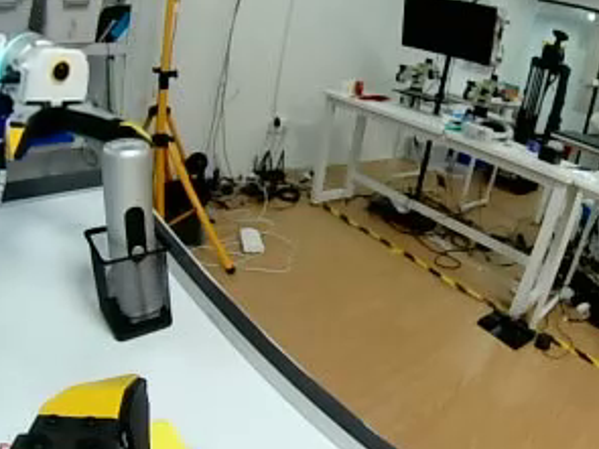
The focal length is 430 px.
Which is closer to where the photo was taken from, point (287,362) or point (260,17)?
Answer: point (287,362)
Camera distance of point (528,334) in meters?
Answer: 1.68 m
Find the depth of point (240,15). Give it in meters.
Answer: 2.53 m
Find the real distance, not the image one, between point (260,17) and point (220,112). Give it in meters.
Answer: 0.69 m
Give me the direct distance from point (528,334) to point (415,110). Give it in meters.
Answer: 1.48 m
